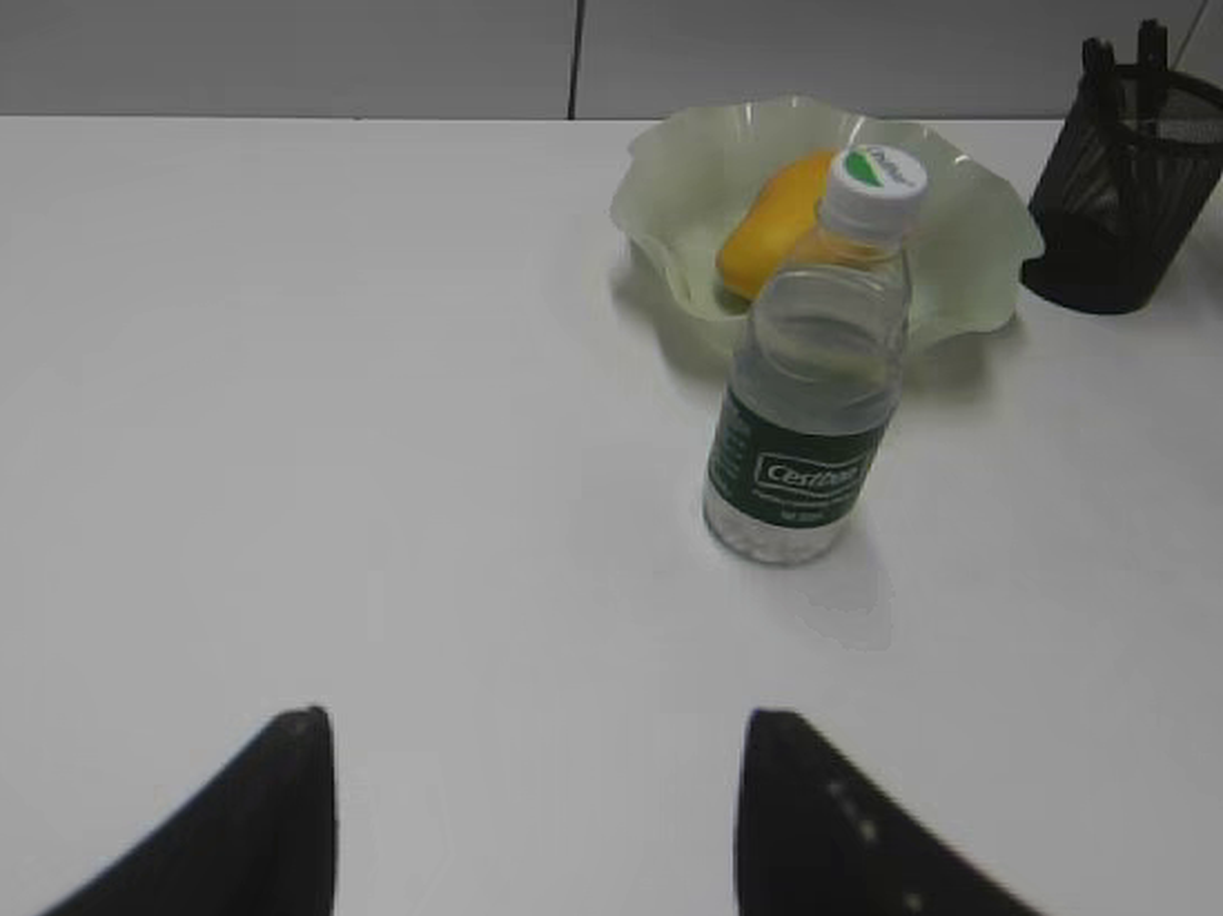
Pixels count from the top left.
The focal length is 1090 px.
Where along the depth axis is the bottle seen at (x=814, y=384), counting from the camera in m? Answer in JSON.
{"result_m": 0.388}

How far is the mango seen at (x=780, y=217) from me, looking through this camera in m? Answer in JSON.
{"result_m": 0.551}

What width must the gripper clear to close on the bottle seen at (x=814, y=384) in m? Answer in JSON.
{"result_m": 0.056}

